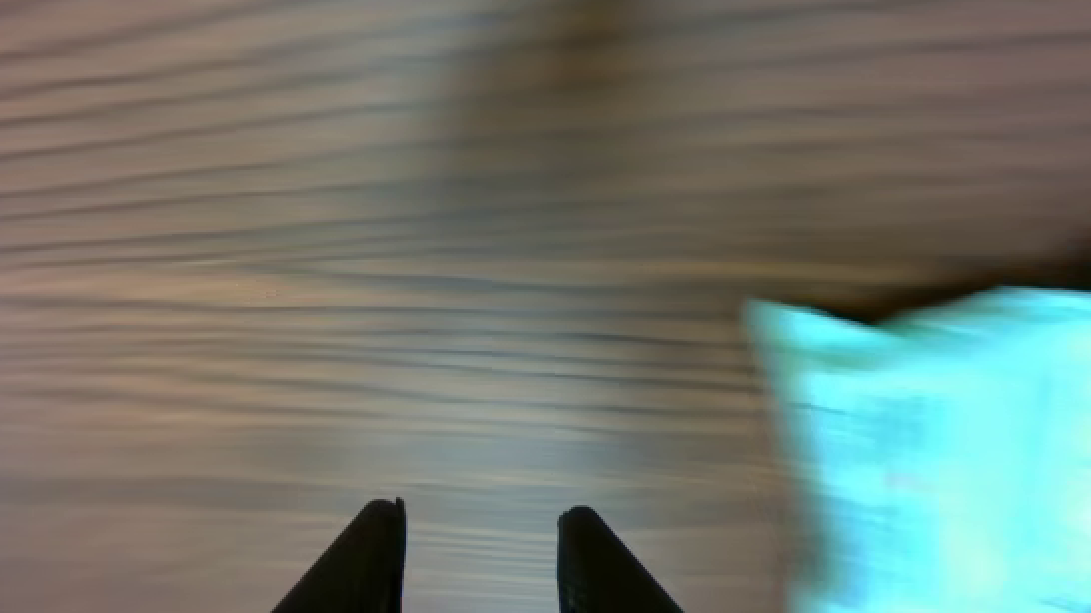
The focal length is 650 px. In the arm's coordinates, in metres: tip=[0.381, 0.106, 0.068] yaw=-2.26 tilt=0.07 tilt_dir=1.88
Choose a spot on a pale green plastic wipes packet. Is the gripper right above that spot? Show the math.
Pale green plastic wipes packet: pixel (956, 410)
Where the gripper would land: (499, 299)
Gap right in the picture ≈ 0.099 m
Gap up in the picture ≈ -0.010 m
Picture right, in the arm's axes = (cos(yaw), sin(yaw)) = (cos(-2.26), sin(-2.26)) = (-0.636, -0.772)
Picture up, in the arm's axes = (-sin(yaw), cos(yaw)) = (0.772, -0.636)
Move = gap right × picture right + gap up × picture up = 0.099 × (-0.636, -0.772) + (-0.010) × (0.772, -0.636) = (-0.071, -0.070) m
Target = tip + move = (0.381, 0.106) + (-0.071, -0.070) = (0.310, 0.036) m
Distance to move = √((-0.071)² + (-0.070)²) = 0.100 m
Lined up (within 0.02 m)? 0.100 ≥ 0.02, so no
